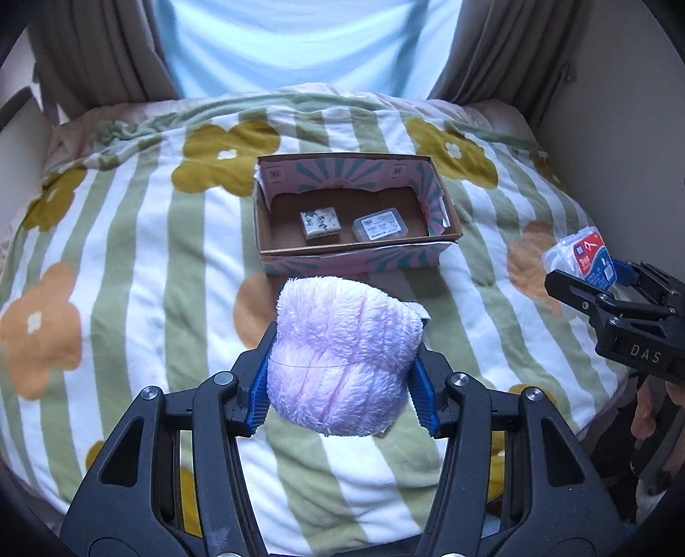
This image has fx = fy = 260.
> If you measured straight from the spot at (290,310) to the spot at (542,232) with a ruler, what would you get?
74.2 cm
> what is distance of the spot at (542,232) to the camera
56.9 cm
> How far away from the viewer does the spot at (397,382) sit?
8.9 cm
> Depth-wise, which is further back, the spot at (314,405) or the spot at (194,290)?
the spot at (194,290)
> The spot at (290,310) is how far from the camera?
10.1 cm
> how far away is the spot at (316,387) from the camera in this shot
8.2 cm
